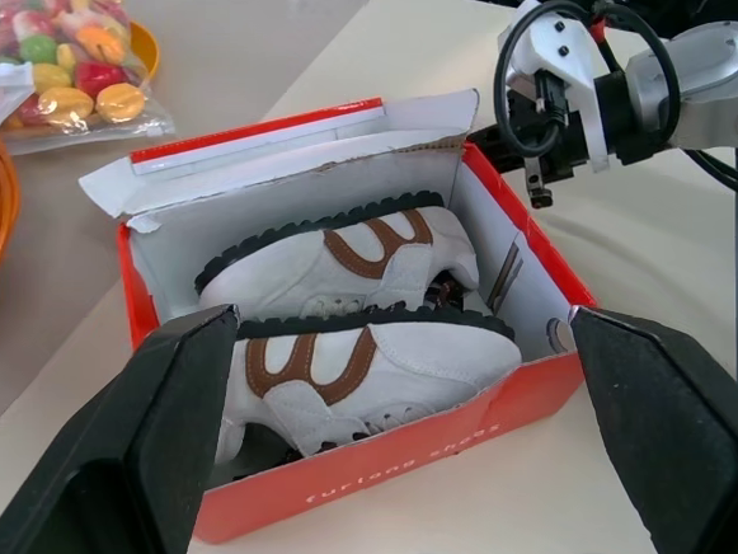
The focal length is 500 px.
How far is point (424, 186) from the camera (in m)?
0.28
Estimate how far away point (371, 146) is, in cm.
26.3
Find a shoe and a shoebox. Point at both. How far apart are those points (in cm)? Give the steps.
Shoe: at (377, 256), depth ≈ 25.3 cm
Shoebox: at (188, 198), depth ≈ 24.4 cm
Offset across the image ≈ 9.6 cm
Depth offset = 25.3 − 24.4 = 0.9 cm
Straight-line distance = √(offset across the image² + depth offset²) = √(9.6² + 0.9²) = 9.6 cm
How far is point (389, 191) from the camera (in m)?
0.28
